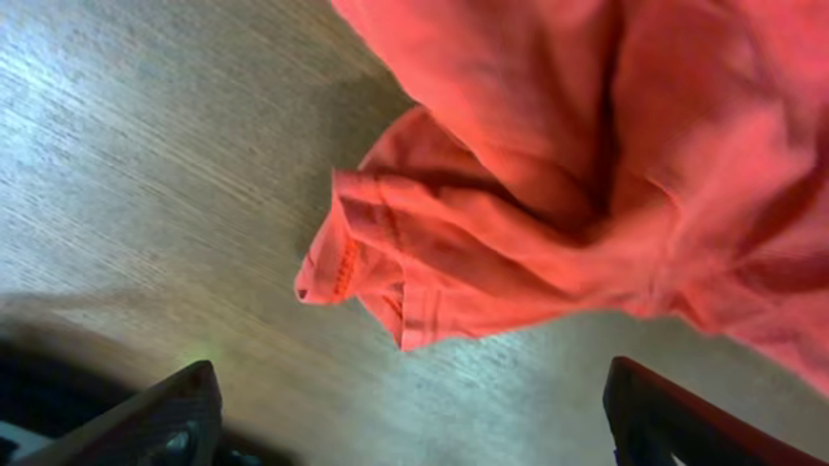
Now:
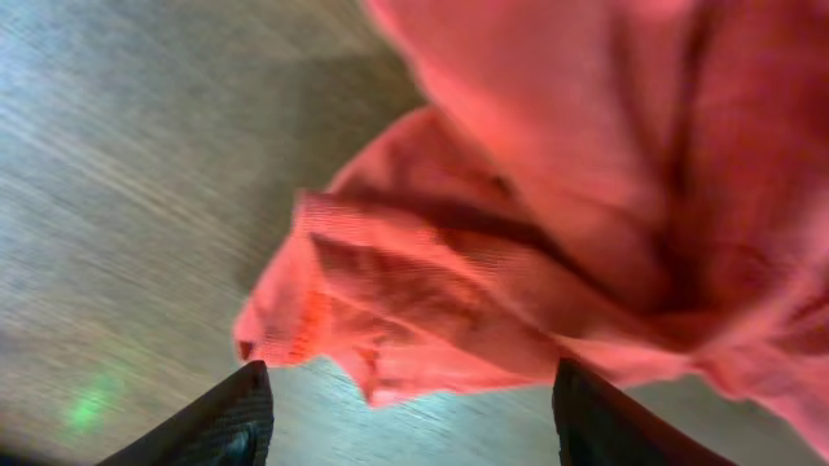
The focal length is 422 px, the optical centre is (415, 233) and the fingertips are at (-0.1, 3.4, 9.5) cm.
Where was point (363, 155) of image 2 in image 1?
[377, 144]
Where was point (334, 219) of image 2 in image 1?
[355, 184]
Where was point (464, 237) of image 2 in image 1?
[443, 190]
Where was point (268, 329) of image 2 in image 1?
[317, 272]
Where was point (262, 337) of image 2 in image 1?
[313, 281]
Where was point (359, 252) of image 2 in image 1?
[373, 207]
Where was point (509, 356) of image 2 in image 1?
[489, 281]
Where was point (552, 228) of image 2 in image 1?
[501, 179]
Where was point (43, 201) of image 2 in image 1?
[169, 195]
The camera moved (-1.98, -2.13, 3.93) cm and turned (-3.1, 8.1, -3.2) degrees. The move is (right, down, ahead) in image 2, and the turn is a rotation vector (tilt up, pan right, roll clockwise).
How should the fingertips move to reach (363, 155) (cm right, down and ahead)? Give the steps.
Same point in image 1: (377, 144)
Lens distortion: small
Without the rotation = (377, 144) rotated by (3.1, -8.1, 3.2) degrees = (321, 114)
Parallax in x = 321 - 363 = -42 px
Pixels from centre = 321 - 415 = -94 px
Depth = (focal length * move right - pixels from centre * move ahead) / parallax = (422 * (-1.98) - (-94) * 3.93) / (-42) = (-835.56 - (-369.42)) / (-42) = -466.14 / (-42) = 11.1 cm
Right of the camera = (x - centre x) * depth / focal length = (363 - 415) * 11.1 / 422 = -1.4 cm
Down from the camera = (y - centre y) * depth / focal length = (155 - 233) * 11.1 / 422 = -2.1 cm
Offset = (right, down, depth) - fingertips = (-1.4, -2.1, 11.1) - (-0.1, 3.4, 9.5) = (-1.3, -5.5, 1.6) cm
Between the fingers? no
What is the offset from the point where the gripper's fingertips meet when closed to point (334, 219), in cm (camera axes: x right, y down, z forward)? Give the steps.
Same point in image 1: (355, 184)
Lens distortion: small
Without the rotation = (355, 184) rotated by (3.1, -8.1, 3.2) degrees = (295, 154)
Parallax in y = 154 - 219 = -65 px
Pixels from centre = 154 - 233 = -79 px
Depth = (focal length * move down - pixels from centre * move ahead) / parallax = (422 * (-2.13) - (-79) * 3.93) / (-65) = (-898.86 - (-310.47)) / (-65) = -588.39 / (-65) = 9.1 cm
Right of the camera = (x - centre x) * depth / focal length = (334 - 415) * 9.1 / 422 = -1.7 cm
Down from the camera = (y - centre y) * depth / focal length = (219 - 233) * 9.1 / 422 = -0.3 cm
Offset = (right, down, depth) - fingertips = (-1.7, -0.3, 9.1) - (-0.1, 3.4, 9.5) = (-1.6, -3.7, -0.4) cm
Between the fingers? no
